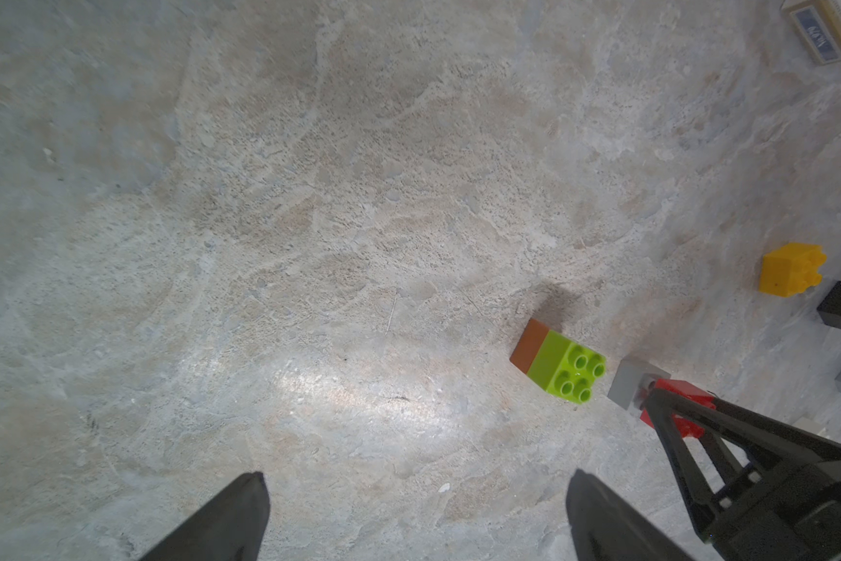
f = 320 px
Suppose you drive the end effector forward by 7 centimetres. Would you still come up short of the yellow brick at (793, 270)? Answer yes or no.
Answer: yes
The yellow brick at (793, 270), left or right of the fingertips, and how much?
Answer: 28.9 centimetres right
